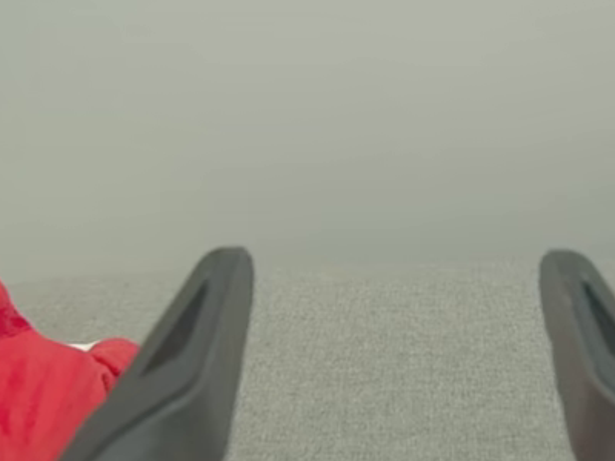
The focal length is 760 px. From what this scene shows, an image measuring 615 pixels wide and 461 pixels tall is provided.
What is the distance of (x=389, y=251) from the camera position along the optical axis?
2.455 ft

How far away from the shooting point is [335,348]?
366 mm

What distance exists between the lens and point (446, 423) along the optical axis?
301mm

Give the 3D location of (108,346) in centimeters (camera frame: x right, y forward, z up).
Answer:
(-9.2, 36.9, -5.5)

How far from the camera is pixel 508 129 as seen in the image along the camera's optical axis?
676 mm

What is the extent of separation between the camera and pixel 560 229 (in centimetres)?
70.7

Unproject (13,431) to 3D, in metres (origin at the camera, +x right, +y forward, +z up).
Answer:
(-0.117, 0.322, -0.081)

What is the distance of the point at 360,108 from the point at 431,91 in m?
0.068

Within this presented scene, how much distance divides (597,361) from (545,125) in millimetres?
625

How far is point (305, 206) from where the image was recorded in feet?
2.484

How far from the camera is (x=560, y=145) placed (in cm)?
67.2

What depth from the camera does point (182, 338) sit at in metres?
0.090

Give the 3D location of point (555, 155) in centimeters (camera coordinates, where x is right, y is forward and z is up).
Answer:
(23.2, 67.8, 6.9)

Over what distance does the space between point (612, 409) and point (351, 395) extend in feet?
0.847

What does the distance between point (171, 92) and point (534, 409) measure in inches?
20.78

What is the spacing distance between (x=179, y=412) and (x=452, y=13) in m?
0.616

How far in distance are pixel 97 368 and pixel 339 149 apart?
42.7 cm

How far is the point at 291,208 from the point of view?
30.00 inches
